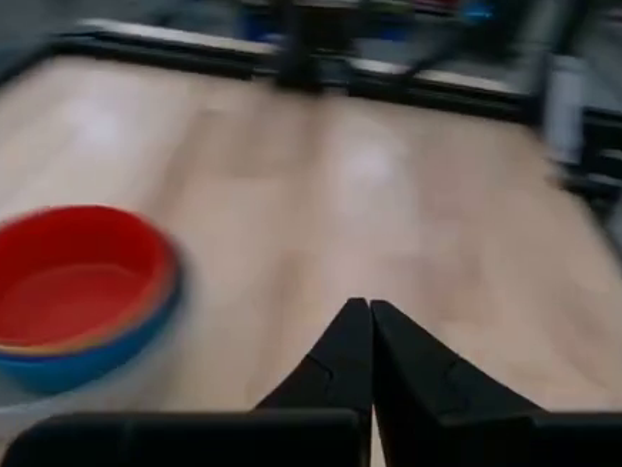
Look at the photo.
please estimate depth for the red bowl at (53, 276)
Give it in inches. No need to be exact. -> 12 inches
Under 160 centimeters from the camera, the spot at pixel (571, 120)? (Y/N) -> Y
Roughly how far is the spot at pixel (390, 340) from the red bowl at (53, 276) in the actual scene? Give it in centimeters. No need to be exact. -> 30 centimeters
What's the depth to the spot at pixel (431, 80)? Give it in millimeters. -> 752 millimeters
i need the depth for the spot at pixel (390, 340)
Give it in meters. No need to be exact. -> 0.08 meters
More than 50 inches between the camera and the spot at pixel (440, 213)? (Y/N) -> N
